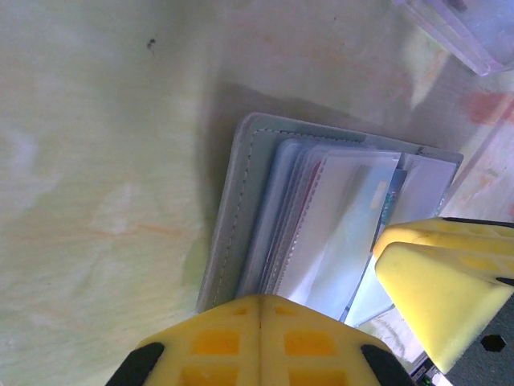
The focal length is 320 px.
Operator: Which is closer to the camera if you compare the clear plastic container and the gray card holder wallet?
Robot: That would be the gray card holder wallet.
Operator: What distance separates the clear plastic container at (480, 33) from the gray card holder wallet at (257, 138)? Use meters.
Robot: The distance is about 0.108m.
